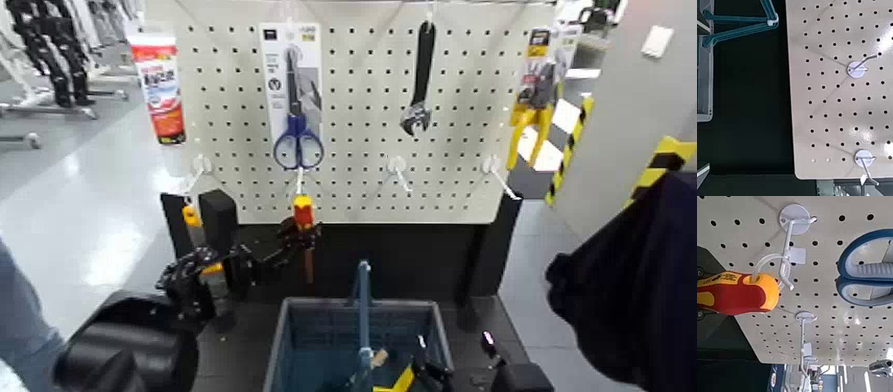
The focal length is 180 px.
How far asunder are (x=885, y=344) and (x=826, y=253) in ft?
0.849

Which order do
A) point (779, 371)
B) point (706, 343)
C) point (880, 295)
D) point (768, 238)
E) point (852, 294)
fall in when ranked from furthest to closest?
point (779, 371) > point (706, 343) > point (852, 294) > point (768, 238) > point (880, 295)

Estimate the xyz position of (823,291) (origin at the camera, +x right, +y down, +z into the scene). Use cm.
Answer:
(4.2, -0.3, 26.5)

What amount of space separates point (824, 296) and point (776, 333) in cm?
14.6

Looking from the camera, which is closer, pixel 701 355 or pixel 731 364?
pixel 701 355

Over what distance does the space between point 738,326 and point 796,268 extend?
23.3cm

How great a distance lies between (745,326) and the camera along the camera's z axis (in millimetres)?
357

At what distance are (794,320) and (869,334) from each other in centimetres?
14.8

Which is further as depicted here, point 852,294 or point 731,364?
point 731,364

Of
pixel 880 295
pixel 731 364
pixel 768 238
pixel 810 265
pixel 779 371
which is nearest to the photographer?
pixel 880 295

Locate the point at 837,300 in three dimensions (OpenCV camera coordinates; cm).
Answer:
(6.6, 1.1, 27.6)

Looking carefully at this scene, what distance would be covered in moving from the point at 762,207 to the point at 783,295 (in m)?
0.132

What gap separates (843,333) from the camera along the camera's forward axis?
341 millimetres

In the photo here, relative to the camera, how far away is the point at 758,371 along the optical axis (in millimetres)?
1523

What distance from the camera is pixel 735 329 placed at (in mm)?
411

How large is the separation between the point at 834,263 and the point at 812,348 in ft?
0.769

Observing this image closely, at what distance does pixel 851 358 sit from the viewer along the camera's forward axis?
0.418 metres

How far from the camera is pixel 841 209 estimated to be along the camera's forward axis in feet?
0.588

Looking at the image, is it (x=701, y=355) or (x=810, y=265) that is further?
(x=701, y=355)

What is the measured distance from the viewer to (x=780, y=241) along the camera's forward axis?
0.698 feet

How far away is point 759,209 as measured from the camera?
0.189 m

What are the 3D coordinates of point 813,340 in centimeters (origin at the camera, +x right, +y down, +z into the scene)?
(3.9, 10.0, 37.3)

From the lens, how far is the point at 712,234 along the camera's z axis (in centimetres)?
21.6
